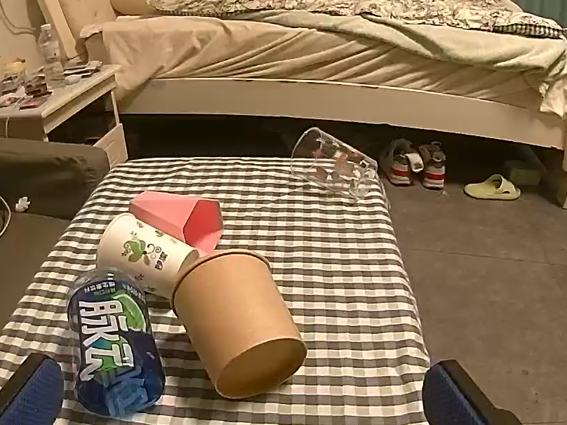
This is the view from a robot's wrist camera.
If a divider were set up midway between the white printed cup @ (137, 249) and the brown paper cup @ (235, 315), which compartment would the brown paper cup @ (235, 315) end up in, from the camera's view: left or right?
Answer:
Right
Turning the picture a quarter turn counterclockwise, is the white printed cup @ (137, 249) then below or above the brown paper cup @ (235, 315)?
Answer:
Below
